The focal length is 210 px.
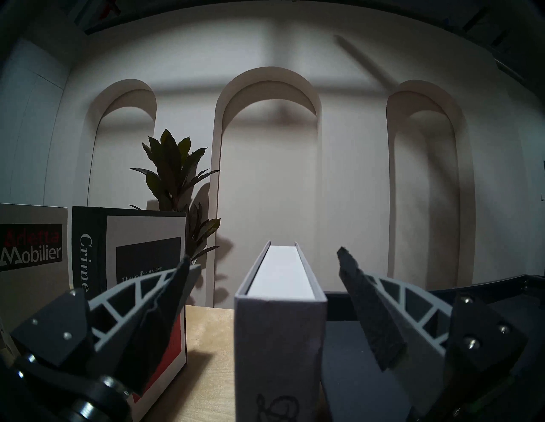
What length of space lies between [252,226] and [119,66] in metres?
1.917

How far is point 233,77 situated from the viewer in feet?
4.960

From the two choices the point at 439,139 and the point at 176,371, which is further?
the point at 439,139

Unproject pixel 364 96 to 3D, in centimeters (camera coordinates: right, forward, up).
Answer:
(71.2, 145.7, 87.2)

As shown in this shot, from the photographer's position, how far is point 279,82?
5.543 ft

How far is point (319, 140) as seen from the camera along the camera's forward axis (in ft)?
5.187

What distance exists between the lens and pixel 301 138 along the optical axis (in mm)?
1660

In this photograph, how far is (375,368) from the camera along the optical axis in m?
0.239

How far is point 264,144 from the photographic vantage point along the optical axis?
1.674 m

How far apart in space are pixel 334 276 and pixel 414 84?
170.8 cm

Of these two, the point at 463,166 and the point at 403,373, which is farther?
the point at 463,166

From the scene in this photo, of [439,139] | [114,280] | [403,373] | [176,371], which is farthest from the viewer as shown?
[439,139]

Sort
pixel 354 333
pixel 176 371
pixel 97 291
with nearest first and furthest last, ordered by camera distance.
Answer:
pixel 97 291
pixel 176 371
pixel 354 333

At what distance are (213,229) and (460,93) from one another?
2346 mm

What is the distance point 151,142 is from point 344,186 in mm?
1270

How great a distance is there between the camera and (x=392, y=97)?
1637 millimetres

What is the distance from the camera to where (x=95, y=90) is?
1575 mm

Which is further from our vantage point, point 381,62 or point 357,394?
point 381,62

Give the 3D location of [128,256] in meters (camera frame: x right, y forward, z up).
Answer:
(-0.149, 0.204, -0.047)

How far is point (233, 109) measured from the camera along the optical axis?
1.701 m

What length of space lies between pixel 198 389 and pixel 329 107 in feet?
5.507

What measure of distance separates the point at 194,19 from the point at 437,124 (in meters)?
2.390

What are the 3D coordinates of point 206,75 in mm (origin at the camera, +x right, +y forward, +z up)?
(-501, 1524, 1079)
